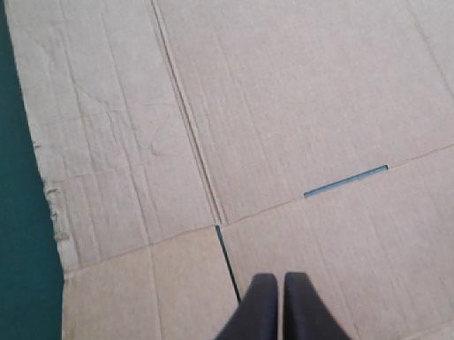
**Where in the image do you see the box, and how far from the camera (in millimetres)?**
x=309, y=106, 280 mm

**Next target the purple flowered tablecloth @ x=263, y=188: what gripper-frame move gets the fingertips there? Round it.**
I can't find the purple flowered tablecloth in this picture.

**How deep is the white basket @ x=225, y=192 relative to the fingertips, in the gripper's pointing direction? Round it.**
This photo doesn't show any white basket.

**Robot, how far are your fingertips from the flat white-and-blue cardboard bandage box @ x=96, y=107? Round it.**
This photo doesn't show any flat white-and-blue cardboard bandage box.

